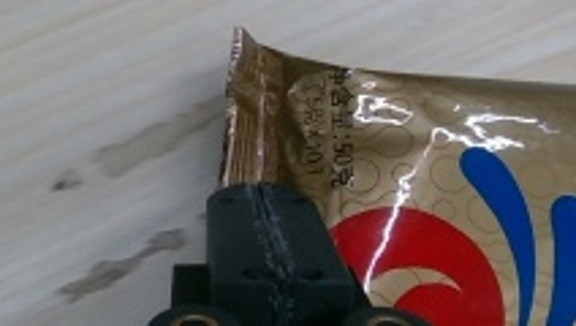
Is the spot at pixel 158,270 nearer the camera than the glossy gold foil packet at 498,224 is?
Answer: no
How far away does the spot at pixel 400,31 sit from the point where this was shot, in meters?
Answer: 0.161 m
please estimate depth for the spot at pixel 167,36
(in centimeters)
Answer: 15.2 cm
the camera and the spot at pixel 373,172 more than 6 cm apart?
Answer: yes
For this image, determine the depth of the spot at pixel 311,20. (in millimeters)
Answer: 159 mm
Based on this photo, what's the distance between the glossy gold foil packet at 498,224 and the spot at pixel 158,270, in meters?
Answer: 0.067 m
